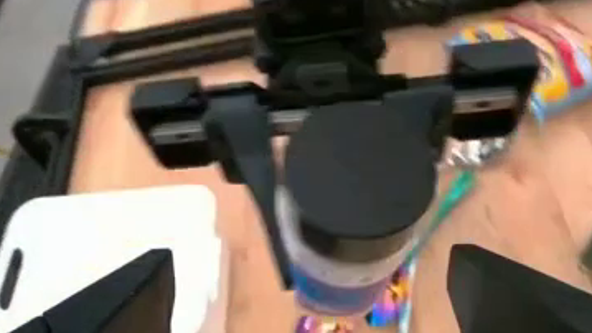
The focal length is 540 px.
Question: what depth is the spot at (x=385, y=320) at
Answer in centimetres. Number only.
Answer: 44.4

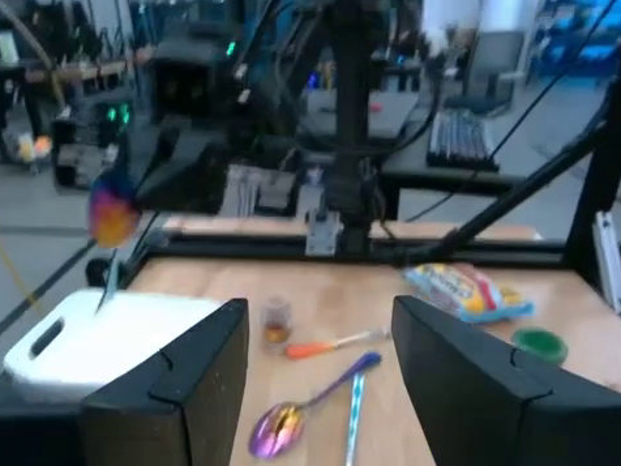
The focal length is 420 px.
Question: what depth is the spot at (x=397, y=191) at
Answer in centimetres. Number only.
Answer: 98.0

